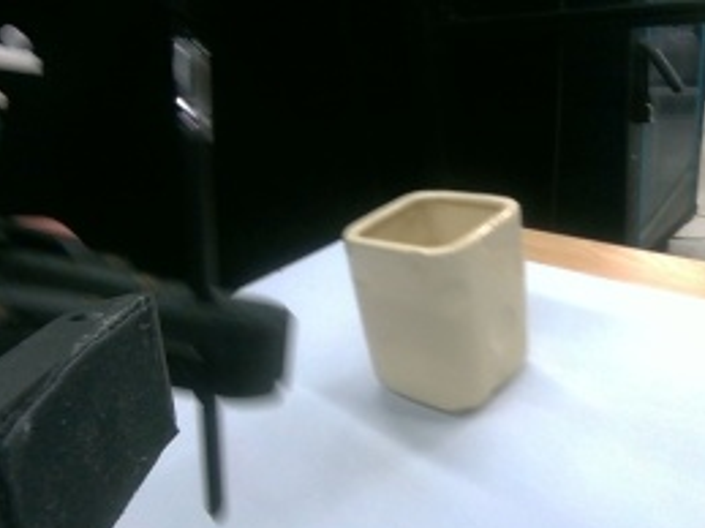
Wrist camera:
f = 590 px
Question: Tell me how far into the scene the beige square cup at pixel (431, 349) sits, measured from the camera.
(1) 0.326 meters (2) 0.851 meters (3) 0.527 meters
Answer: 1

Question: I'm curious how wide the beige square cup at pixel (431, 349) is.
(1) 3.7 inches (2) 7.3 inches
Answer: 1

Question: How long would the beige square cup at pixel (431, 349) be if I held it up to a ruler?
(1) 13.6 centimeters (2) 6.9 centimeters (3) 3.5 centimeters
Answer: 1

